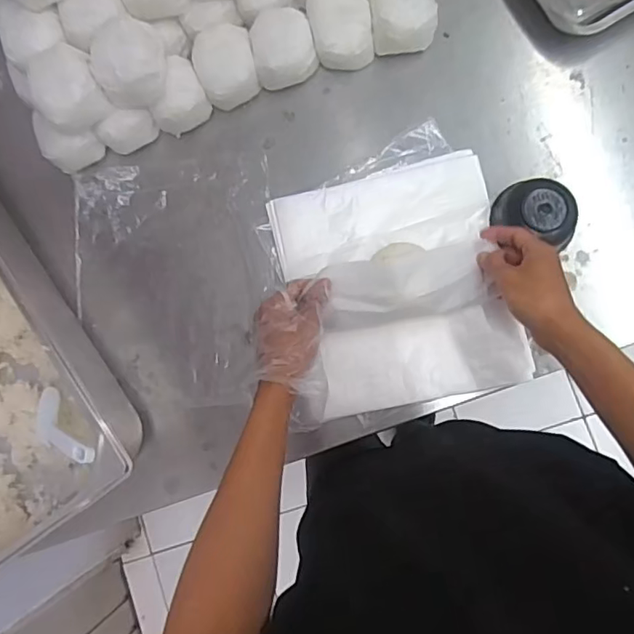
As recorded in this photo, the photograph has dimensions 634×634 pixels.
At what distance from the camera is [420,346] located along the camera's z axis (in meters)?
0.615

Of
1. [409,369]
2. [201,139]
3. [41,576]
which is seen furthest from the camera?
[41,576]

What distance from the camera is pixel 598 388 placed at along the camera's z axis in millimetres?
439

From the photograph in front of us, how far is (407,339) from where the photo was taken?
618 millimetres

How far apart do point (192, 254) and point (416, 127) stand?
0.313m

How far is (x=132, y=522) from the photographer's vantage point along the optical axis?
146.7 centimetres

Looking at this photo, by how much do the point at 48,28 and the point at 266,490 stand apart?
22.89 inches

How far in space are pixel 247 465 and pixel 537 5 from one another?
606 millimetres

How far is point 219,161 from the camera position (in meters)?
0.670

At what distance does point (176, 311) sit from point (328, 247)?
20.5 cm

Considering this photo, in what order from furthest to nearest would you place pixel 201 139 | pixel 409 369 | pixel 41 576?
pixel 41 576 > pixel 201 139 > pixel 409 369

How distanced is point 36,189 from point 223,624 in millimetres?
566

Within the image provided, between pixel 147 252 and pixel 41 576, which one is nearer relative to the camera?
pixel 147 252

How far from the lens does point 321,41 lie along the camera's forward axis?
0.624m

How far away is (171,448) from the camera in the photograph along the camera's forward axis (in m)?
0.656

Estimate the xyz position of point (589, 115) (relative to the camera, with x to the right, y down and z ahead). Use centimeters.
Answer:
(31.6, -23.4, 61.9)

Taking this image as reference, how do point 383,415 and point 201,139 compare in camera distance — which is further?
point 201,139

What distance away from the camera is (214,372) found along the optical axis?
0.652m

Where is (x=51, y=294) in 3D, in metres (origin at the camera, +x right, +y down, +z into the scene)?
(-0.314, -0.026, 0.634)

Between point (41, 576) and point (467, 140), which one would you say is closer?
point (467, 140)

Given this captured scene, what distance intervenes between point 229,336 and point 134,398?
0.469 ft

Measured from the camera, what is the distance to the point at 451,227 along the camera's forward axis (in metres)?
0.618

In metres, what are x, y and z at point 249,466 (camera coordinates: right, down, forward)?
(-0.059, 0.129, 0.463)
